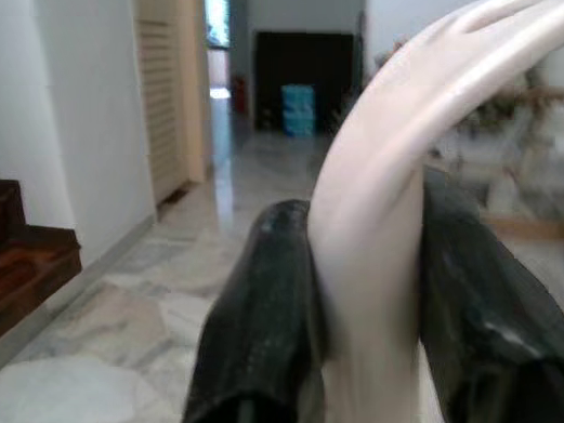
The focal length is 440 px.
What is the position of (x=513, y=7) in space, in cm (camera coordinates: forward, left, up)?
(6.3, -3.5, 3.1)

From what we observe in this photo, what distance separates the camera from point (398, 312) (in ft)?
0.24

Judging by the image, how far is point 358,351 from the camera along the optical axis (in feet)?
0.25

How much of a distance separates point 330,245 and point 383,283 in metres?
0.01

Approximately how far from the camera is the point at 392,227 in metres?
0.07

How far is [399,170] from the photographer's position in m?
0.06

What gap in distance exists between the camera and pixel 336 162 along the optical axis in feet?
0.23

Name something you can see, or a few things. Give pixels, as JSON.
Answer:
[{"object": "curved white dustpan handle", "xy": [447, 56]}]

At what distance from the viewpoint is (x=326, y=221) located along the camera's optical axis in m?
0.07

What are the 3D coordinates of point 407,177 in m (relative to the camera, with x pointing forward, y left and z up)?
(0.064, -0.019, 0.005)

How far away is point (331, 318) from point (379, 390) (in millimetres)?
20

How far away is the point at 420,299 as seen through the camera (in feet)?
0.24

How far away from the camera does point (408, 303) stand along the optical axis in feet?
0.24
